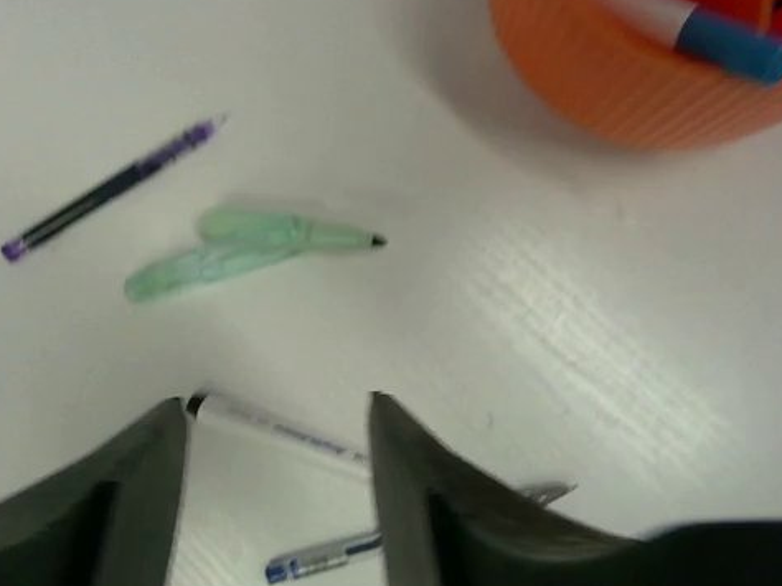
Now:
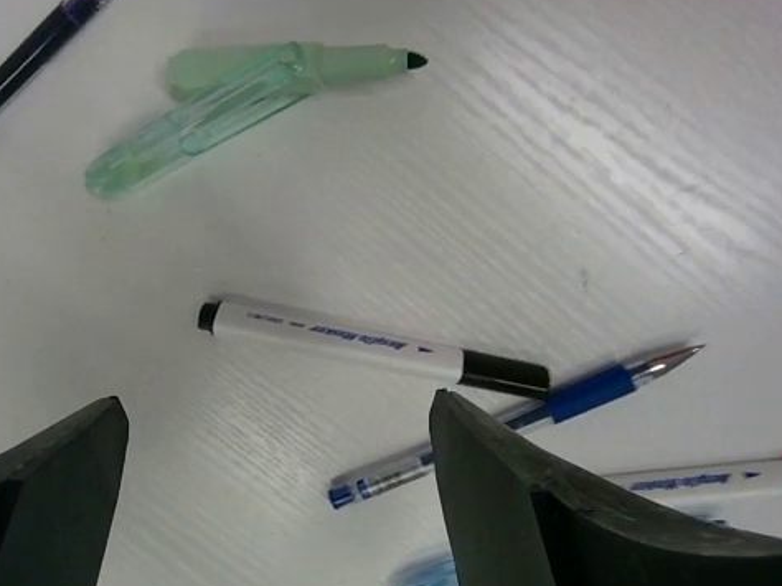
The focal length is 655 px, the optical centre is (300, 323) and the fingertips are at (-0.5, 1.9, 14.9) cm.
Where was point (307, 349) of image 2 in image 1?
[268, 443]
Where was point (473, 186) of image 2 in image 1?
[412, 338]
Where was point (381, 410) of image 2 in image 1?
[319, 503]
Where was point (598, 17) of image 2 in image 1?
[513, 232]
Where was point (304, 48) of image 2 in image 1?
[301, 219]
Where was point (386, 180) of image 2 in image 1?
[347, 323]
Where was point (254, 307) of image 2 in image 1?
[232, 403]
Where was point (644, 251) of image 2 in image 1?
[535, 407]
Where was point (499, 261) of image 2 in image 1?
[425, 398]
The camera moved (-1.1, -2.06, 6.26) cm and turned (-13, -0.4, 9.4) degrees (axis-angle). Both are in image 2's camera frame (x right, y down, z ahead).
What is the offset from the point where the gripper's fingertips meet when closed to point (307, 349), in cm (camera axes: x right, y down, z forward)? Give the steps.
Match in image 1: (268, 443)
Lens distortion: small
Without the rotation = (268, 443) rotated by (13, 0.4, -9.4) degrees = (281, 297)
Disparity in y = 297 - 349 = -52 px
Pixels from centre = 297 - 323 = -26 px
Depth = (focal length * move down - pixels from centre * move ahead) / disparity = (655 * (-2.06) - (-26) * 6.26) / (-52) = (-1349.3 - (-162.76)) / (-52) = -1186.54 / (-52) = 22.8 cm
Right of the camera = (x - centre x) * depth / focal length = (307 - 300) * 22.8 / 655 = 0.2 cm
Down from the camera = (y - centre y) * depth / focal length = (349 - 323) * 22.8 / 655 = 0.9 cm
From the fingertips = (right, down, depth) - fingertips = (0.2, 0.9, 22.8) - (-0.5, 1.9, 14.9) = (0.7, -1.0, 7.9) cm
Would the fingertips close on that exact spot? no
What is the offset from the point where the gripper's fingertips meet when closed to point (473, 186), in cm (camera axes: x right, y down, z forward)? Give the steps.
Match in image 1: (412, 338)
Lens distortion: small
Without the rotation = (412, 338) rotated by (13, 0.4, -9.4) degrees = (408, 168)
Disparity in x = 408 - 473 = -65 px
Pixels from centre = 408 - 300 = 108 px
Depth = (focal length * move right - pixels from centre * move ahead) / disparity = (655 * (-1.1) - 108 * 6.26) / (-65) = (-720.5 - 676.08) / (-65) = -1396.58 / (-65) = 21.5 cm
Right of the camera = (x - centre x) * depth / focal length = (473 - 300) * 21.5 / 655 = 5.7 cm
Down from the camera = (y - centre y) * depth / focal length = (186 - 323) * 21.5 / 655 = -4.5 cm
From the fingertips = (right, down, depth) - fingertips = (5.7, -4.5, 21.5) - (-0.5, 1.9, 14.9) = (6.2, -6.4, 6.6) cm
Would the fingertips close on that exact spot? no
